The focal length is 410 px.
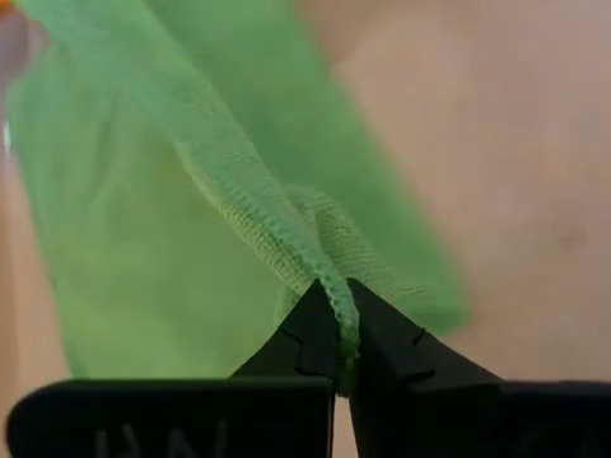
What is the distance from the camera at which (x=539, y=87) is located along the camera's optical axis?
6.08 inches

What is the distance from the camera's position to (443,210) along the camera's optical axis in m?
0.16

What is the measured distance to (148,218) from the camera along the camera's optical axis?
227 mm

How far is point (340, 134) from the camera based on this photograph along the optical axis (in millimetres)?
188

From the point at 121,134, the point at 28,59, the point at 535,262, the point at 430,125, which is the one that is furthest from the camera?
the point at 28,59

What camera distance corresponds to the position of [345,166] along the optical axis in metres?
0.18

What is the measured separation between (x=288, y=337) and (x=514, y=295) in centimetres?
10.6

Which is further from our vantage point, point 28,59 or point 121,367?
point 28,59

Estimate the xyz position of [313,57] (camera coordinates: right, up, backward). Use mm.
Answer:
(4, 83, -201)

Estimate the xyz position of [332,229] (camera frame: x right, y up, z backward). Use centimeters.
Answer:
(1.1, 0.0, -17.0)

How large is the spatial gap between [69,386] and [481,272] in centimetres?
14.4

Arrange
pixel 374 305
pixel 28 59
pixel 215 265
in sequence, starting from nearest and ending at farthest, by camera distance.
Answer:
pixel 374 305 → pixel 215 265 → pixel 28 59

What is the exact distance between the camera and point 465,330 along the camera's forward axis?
0.15 meters

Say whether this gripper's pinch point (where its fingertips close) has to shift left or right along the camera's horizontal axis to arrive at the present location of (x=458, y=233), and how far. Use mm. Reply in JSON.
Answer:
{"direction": "right", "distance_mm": 50}

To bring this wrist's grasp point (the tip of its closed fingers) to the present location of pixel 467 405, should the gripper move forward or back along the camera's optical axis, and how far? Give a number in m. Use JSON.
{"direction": "back", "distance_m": 0.069}

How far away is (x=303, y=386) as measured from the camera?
3.6cm

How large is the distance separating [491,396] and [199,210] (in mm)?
191

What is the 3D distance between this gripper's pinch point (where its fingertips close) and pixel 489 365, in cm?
7.2

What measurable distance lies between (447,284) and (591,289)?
0.04m

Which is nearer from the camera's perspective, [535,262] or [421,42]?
[535,262]

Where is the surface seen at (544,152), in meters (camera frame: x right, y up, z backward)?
(0.086, 0.028, -0.150)

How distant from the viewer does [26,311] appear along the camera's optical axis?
26.6 centimetres

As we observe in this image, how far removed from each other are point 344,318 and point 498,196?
98mm

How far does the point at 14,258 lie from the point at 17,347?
62 millimetres

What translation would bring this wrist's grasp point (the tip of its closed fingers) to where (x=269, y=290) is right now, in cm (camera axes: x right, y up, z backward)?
(-2.5, -0.8, -7.8)

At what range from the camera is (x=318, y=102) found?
0.20 meters

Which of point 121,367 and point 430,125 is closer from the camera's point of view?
point 430,125
